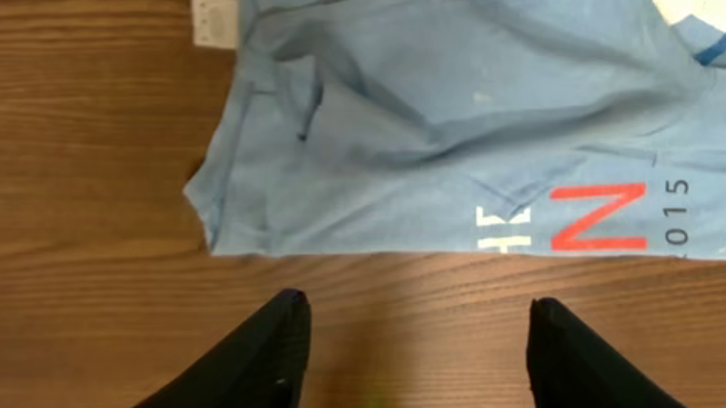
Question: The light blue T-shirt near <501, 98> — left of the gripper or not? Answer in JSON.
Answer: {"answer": false}

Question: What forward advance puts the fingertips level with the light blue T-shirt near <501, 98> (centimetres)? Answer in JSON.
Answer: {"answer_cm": 19.1}

